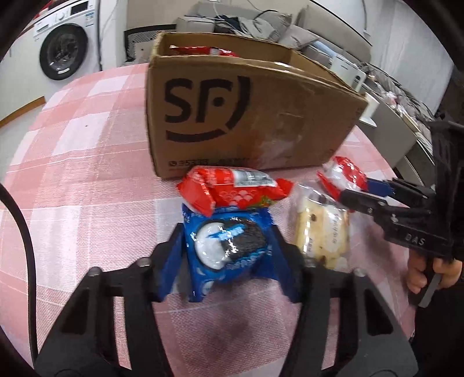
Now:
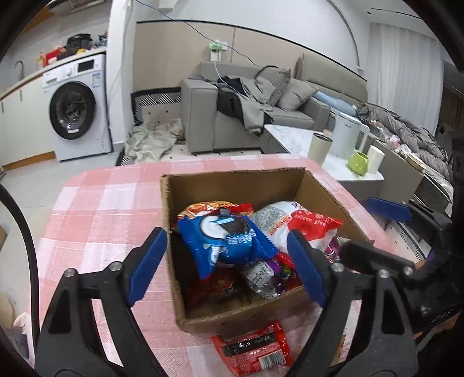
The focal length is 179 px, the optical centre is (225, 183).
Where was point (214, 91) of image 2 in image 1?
[210, 25]
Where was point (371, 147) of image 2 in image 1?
[366, 94]
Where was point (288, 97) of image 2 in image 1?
[287, 40]
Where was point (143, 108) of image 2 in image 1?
[135, 45]
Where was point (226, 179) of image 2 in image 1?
[219, 37]
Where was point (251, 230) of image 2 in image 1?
moved
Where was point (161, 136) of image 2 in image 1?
hidden
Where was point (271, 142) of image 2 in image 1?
hidden
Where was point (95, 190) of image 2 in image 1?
[87, 84]
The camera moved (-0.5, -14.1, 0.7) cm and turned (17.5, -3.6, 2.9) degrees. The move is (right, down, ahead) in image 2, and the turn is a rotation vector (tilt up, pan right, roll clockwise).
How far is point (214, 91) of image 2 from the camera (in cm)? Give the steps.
Match in image 1: (210, 25)
Lens distortion: too large to triangulate
Estimated depth ≈ 135.2 cm
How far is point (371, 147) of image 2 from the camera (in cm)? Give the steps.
Match in image 1: (366, 94)
Lens distortion: too large to triangulate
Estimated depth ≈ 84.8 cm
